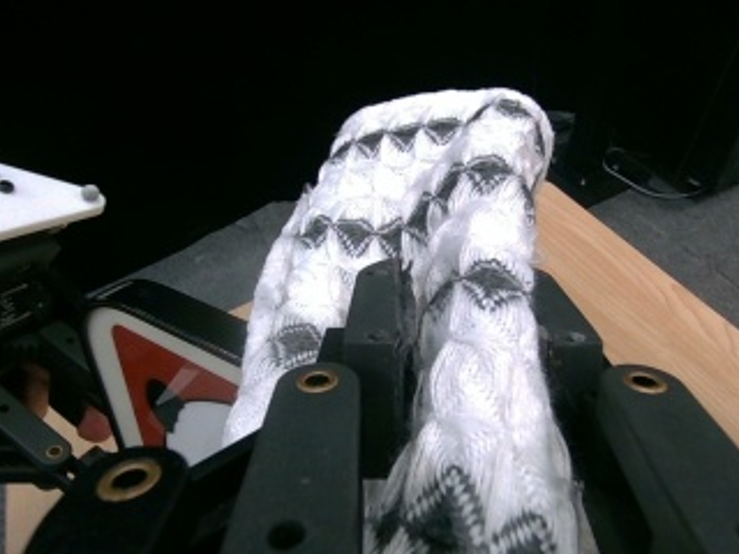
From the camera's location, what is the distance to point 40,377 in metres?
0.22

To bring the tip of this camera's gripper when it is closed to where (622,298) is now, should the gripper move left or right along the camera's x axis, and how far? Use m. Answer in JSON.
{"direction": "right", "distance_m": 0.221}

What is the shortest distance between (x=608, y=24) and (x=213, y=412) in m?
1.46

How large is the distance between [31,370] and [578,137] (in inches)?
62.07

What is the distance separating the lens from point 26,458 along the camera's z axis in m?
0.18

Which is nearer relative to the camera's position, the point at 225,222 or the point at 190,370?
the point at 190,370

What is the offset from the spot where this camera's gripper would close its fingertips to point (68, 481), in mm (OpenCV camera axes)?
(-121, 64, 70)

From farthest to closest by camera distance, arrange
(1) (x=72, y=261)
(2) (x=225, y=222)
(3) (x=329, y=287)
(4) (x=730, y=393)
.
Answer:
(2) (x=225, y=222), (1) (x=72, y=261), (4) (x=730, y=393), (3) (x=329, y=287)

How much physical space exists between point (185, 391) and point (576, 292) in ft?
1.35

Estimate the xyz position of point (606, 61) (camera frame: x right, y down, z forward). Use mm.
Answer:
(639, -584, 1301)

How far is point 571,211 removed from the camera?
0.54 meters

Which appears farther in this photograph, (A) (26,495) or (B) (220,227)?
(B) (220,227)

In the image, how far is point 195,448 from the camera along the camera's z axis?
0.15m

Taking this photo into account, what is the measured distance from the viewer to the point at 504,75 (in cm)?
135.4

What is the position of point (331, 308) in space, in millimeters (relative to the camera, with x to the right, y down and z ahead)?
(-7, 6, 101)

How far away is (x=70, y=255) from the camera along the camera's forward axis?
3.940 ft

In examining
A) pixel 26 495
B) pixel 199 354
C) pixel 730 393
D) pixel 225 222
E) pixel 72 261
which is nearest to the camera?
pixel 199 354

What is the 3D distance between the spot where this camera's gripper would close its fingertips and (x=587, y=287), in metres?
0.41

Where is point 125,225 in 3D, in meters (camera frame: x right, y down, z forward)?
(-0.568, -0.122, 1.223)

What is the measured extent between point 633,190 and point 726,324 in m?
1.20

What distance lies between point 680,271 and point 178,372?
4.639 ft

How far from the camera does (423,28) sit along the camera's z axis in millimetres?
1201

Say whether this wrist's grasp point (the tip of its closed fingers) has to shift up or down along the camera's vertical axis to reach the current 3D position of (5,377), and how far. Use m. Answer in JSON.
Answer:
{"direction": "down", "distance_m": 0.035}

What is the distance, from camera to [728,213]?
4.458ft

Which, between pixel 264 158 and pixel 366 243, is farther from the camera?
pixel 264 158

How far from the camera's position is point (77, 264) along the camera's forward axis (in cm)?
122.5

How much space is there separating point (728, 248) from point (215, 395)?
5.022 ft
